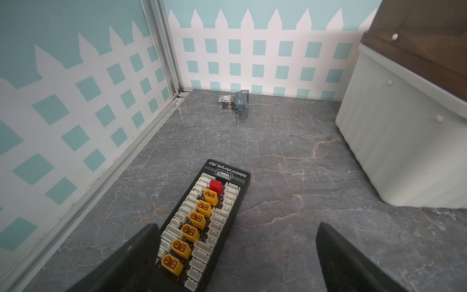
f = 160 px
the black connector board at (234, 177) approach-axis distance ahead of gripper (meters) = 0.111
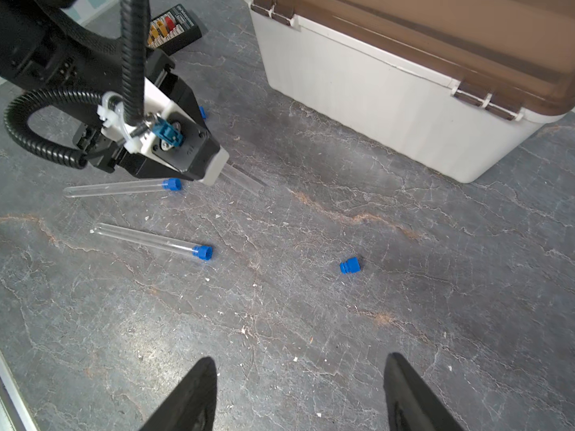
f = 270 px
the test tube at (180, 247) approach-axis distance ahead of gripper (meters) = 0.228
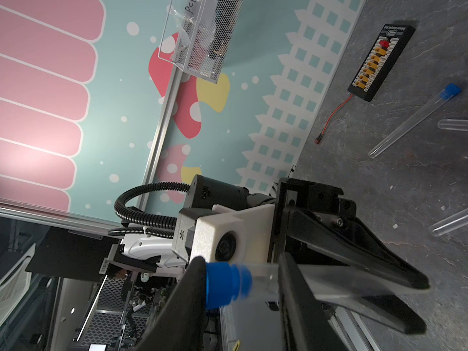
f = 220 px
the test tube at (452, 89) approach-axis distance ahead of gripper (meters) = 0.260
